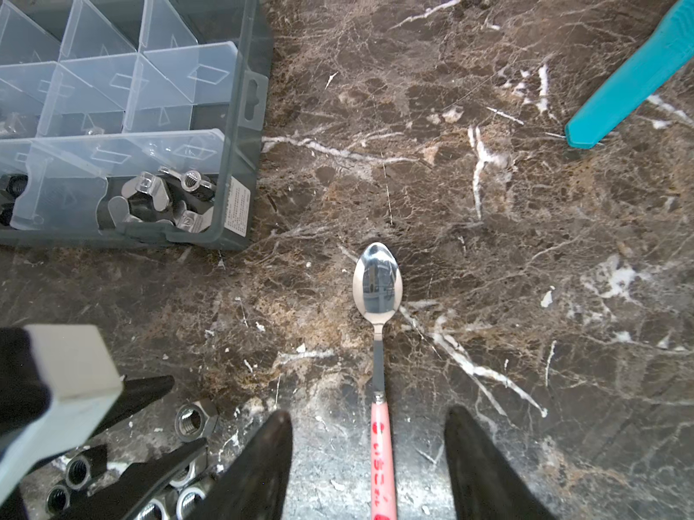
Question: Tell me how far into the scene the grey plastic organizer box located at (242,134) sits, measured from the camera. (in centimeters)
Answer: The camera is 21.7 cm from the grey plastic organizer box located at (242,134).

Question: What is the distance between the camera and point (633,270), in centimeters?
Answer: Around 17.8 cm.

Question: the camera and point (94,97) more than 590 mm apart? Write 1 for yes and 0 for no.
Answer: 0

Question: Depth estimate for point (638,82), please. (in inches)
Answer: It's roughly 7.4 in from the lens.

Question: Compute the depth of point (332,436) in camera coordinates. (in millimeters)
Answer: Close to 202 mm.

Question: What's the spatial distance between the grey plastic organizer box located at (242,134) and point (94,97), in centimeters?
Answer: It's about 15.5 cm.

